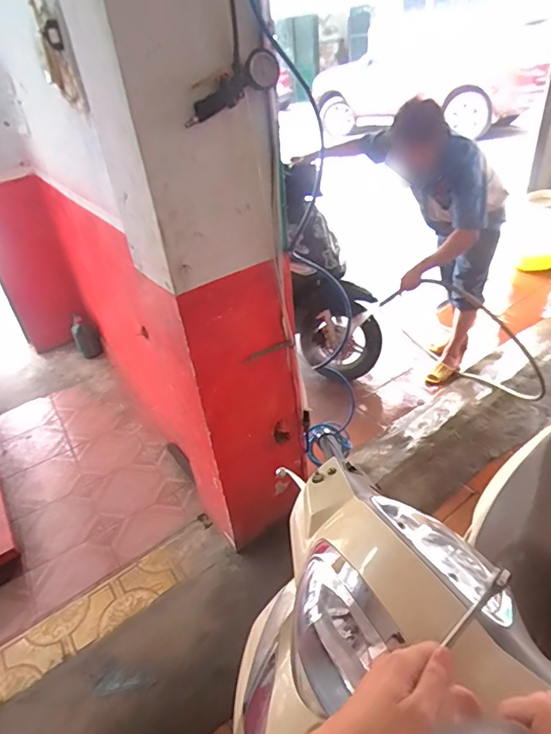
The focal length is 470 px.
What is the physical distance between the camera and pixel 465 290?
2.329 meters

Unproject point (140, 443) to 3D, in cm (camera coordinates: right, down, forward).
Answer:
(-64.1, 36.3, 222.6)

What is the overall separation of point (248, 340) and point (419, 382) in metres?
1.473

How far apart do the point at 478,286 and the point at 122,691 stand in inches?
86.66

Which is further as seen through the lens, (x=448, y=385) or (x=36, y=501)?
(x=448, y=385)

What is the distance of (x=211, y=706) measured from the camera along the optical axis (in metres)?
1.346

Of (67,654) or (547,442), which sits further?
(67,654)

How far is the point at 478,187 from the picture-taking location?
1.792 meters

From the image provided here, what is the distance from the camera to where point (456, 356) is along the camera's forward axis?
2.564 meters

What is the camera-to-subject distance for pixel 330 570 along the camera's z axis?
1.917 feet

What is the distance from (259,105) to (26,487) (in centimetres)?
184.7

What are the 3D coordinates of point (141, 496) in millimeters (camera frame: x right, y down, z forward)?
(-573, 553, 1998)

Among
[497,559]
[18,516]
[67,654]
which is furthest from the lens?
[18,516]

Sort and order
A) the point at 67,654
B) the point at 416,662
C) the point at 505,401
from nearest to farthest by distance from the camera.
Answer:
the point at 416,662 → the point at 67,654 → the point at 505,401

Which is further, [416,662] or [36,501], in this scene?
[36,501]

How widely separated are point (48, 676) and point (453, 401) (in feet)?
6.444

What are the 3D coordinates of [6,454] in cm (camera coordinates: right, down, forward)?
(-129.6, 42.3, 225.7)

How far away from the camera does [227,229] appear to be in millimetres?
1147

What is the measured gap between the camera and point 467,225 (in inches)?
73.46

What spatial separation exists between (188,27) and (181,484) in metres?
1.627

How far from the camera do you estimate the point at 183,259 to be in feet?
3.588

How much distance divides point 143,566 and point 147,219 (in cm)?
126.3

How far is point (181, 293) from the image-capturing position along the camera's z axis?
1.117 m
